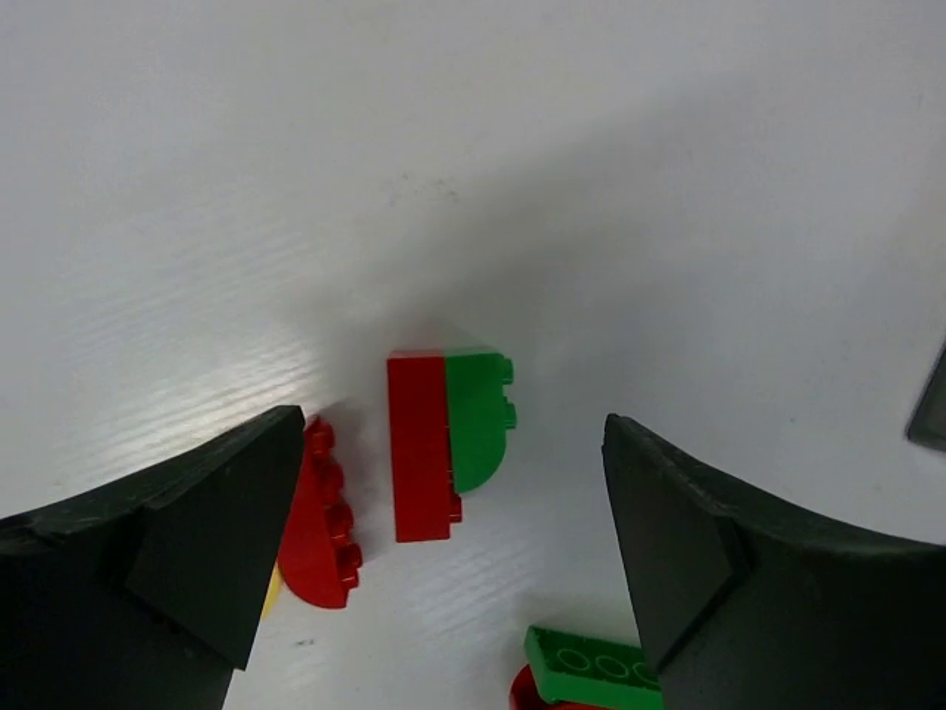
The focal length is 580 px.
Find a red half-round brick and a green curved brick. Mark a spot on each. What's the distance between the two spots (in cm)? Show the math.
Red half-round brick: pixel (318, 518), depth ≈ 19.5 cm
Green curved brick: pixel (481, 414), depth ≈ 19.7 cm
Gap across the image ≈ 6.5 cm
Depth gap = 19.7 - 19.5 = 0.2 cm
Distance = √(gap across the image² + depth gap²) = √(6.5² + 0.2²) = 6.5 cm
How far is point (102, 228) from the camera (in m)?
0.209
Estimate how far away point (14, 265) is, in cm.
20.7
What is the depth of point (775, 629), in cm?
6.4
